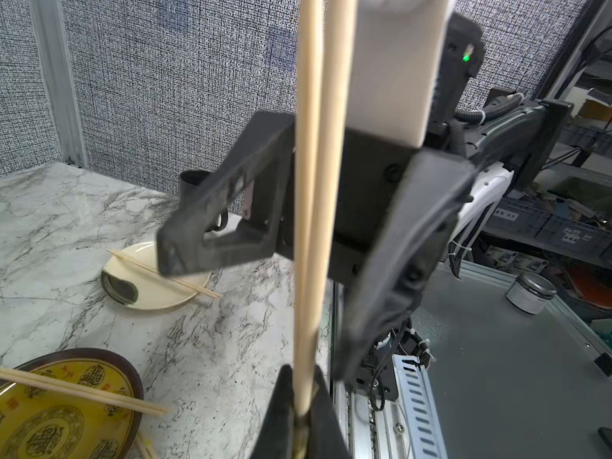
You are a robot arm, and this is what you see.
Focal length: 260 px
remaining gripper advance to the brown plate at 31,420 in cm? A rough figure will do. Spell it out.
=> eight centimetres
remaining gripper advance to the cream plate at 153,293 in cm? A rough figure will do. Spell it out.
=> twenty-four centimetres
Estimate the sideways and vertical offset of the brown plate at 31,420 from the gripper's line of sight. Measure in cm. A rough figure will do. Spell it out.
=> left twenty-four centimetres, then down sixteen centimetres
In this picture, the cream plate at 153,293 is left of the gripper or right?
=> left
